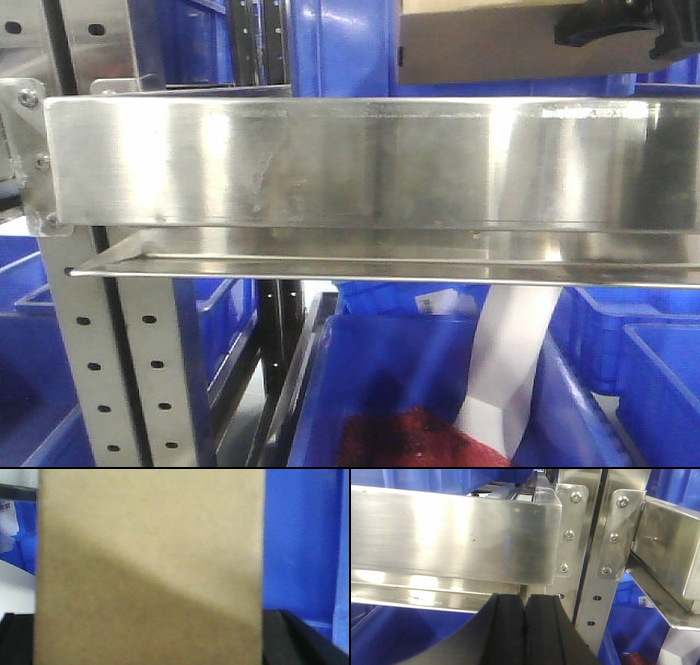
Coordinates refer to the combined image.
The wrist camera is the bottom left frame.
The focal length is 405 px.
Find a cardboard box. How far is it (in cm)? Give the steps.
Location: (149, 526)
Edge pixels: (39, 541), (263, 542)
Size in the image = √((263 - 39)² + (542 - 541)²) = 224 px
Actual size ≈ 4.5 cm
Distance = focal length · actual size / size in the image = 405 · 4.5 / 224 = 8.1 cm
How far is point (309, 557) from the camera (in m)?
0.24
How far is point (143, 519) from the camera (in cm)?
8.0
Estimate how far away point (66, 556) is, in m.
0.08
